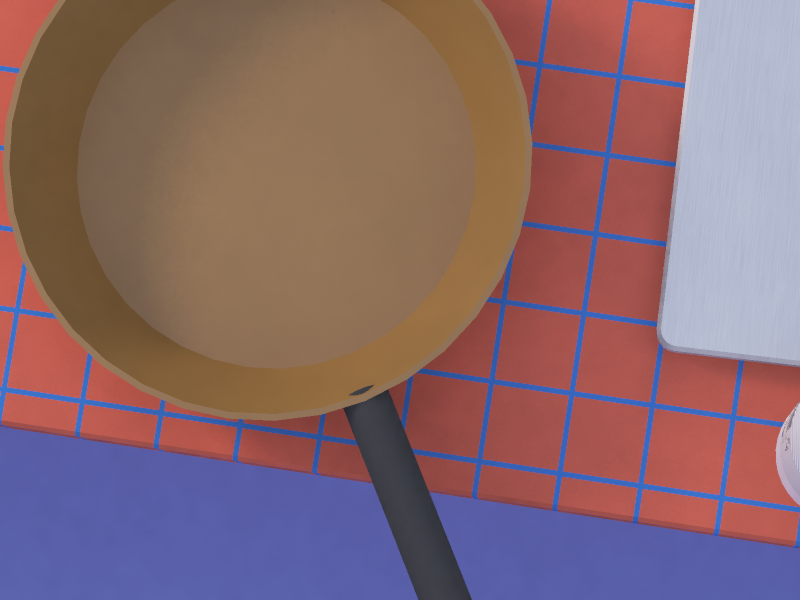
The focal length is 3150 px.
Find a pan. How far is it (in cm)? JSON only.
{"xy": [274, 207], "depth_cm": 146.0}
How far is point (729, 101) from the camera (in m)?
1.442
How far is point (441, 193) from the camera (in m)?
1.455
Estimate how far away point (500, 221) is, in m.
1.424
